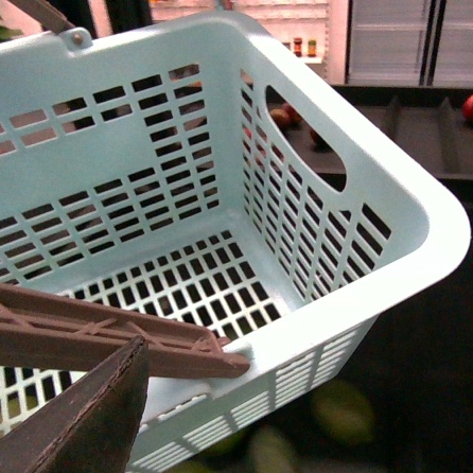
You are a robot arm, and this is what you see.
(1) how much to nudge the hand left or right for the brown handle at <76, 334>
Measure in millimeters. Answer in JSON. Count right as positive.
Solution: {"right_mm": -62}
